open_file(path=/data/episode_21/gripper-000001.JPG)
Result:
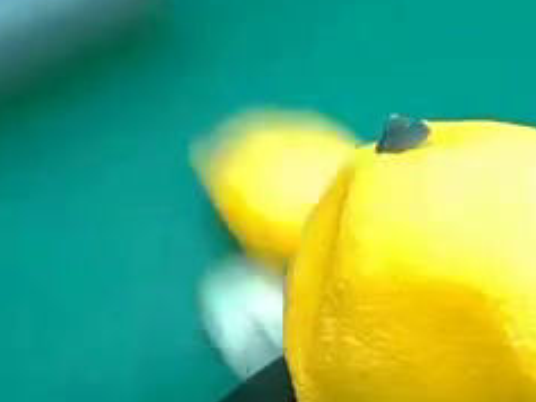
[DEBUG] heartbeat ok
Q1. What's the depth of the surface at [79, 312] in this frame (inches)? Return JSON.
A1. {"estimate_in": 10.9}

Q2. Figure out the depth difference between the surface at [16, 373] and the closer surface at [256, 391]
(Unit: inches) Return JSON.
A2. {"estimate_in": 7.3}

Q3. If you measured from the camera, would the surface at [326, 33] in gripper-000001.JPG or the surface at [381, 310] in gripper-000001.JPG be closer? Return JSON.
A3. {"estimate": "surface at [381, 310] in gripper-000001.JPG"}

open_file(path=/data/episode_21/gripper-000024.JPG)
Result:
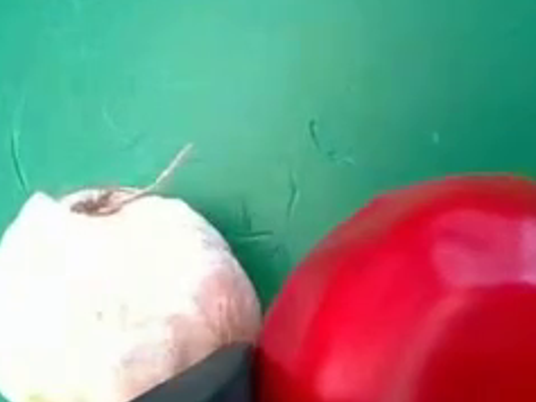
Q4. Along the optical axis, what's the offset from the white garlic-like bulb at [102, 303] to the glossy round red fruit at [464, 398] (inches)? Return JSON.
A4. {"estimate_in": -1.0}

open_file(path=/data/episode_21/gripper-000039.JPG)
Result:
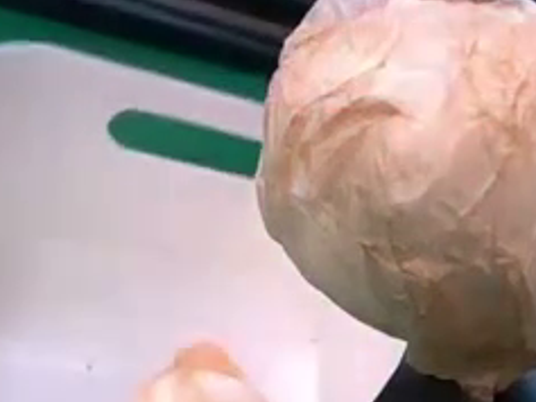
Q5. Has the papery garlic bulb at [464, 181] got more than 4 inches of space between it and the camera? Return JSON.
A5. {"estimate": false}

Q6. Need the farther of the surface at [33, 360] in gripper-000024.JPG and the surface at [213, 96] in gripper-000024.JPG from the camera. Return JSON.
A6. {"estimate": "surface at [213, 96] in gripper-000024.JPG"}

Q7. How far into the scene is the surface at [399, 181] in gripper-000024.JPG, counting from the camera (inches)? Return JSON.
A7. {"estimate_in": 5.4}

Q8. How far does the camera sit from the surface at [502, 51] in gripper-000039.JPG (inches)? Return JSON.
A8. {"estimate_in": 3.1}

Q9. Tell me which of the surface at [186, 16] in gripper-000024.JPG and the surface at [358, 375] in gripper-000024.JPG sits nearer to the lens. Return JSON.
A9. {"estimate": "surface at [358, 375] in gripper-000024.JPG"}

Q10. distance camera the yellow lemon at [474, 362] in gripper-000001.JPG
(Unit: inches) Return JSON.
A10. {"estimate_in": 2.9}

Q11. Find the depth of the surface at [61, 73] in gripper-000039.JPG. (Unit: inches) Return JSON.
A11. {"estimate_in": 9.1}

